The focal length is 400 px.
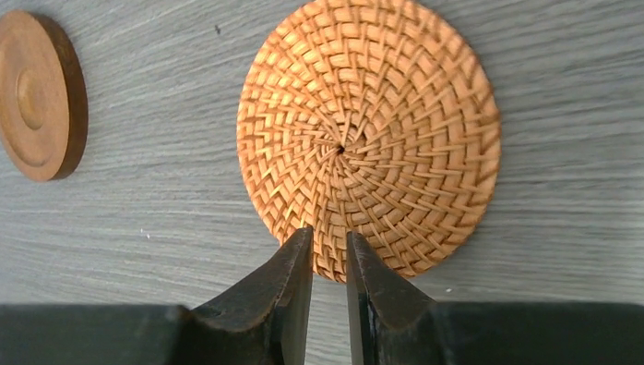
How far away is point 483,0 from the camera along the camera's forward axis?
12.2 cm

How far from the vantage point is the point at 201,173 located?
202 mm

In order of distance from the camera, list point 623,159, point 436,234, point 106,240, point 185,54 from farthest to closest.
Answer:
point 106,240 → point 185,54 → point 436,234 → point 623,159

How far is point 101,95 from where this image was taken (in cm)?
23.9

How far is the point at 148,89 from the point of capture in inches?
8.49

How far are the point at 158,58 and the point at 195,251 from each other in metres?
0.10

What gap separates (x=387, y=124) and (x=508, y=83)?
39 mm

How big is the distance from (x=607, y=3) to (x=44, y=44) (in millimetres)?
283

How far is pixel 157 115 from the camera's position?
0.21 m

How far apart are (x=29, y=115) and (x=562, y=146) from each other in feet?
1.03

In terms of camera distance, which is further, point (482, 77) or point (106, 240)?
point (106, 240)

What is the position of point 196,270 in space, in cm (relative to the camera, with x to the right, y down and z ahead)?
(-6.8, 4.7, 21.5)

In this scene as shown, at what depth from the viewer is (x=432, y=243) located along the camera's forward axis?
0.13 metres

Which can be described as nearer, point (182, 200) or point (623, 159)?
point (623, 159)

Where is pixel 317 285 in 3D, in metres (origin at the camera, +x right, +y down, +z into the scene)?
(-0.002, 0.045, 0.171)

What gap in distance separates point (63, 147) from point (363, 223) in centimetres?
20.8

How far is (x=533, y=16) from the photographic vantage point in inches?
4.56

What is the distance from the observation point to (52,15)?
256 mm

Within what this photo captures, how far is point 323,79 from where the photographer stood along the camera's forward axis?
145 mm

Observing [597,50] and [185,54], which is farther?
[185,54]

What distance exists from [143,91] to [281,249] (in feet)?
0.48

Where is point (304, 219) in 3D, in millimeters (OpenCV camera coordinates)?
(-7, 15, 158)

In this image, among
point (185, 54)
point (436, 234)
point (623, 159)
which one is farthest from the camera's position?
point (185, 54)
